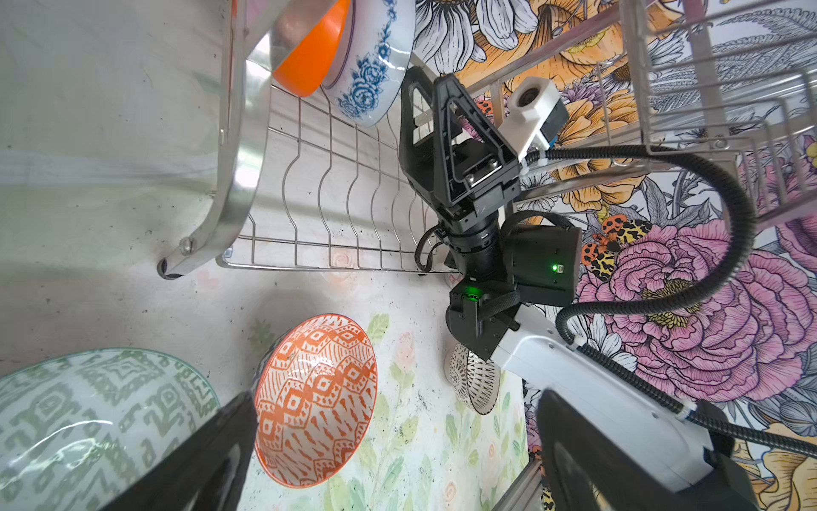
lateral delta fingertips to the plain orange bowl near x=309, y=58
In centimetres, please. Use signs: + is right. -5.8
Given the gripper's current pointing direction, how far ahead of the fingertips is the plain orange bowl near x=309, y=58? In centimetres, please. 17.3
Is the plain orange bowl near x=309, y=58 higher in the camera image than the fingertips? yes
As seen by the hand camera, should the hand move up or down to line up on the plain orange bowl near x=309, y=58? up
